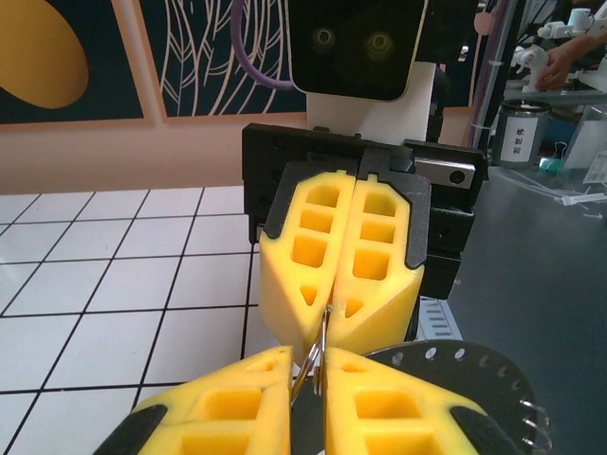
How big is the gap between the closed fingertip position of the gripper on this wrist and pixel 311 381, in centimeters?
1.2

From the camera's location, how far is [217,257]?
528 millimetres

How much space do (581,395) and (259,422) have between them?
1.383 feet

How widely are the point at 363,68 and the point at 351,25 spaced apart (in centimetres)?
1.5

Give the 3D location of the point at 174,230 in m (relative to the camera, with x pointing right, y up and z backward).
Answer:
(-0.198, -0.002, -0.580)

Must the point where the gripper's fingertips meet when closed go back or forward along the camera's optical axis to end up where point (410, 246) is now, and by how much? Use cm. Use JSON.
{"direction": "forward", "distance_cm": 2.0}

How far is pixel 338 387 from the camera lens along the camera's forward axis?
7.1cm

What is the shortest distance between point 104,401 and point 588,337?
1.670 ft

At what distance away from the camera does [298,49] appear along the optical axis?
13.0 cm

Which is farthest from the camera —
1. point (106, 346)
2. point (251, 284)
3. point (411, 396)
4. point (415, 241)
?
point (251, 284)

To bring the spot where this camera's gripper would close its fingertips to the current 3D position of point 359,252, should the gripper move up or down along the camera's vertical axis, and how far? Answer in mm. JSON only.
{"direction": "up", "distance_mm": 27}

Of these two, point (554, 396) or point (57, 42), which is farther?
point (57, 42)

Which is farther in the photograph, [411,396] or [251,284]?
[251,284]

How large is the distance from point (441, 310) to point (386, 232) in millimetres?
362

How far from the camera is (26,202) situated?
0.660m

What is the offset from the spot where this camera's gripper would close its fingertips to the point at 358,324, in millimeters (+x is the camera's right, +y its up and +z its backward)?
(14, 9, -5)

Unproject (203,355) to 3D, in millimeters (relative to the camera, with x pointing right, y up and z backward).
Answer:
(-105, -135, -400)

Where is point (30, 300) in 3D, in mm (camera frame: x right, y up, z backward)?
(-343, -89, -470)

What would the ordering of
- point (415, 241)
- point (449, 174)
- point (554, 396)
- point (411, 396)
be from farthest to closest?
point (554, 396) > point (449, 174) > point (415, 241) > point (411, 396)

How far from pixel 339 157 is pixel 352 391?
97mm

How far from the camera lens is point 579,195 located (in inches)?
24.53

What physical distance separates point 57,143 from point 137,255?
0.338 meters

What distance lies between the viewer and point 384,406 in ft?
0.241

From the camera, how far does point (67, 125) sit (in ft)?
2.226

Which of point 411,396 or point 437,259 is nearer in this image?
point 411,396

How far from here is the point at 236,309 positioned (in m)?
0.451

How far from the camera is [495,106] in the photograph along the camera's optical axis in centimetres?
64.5
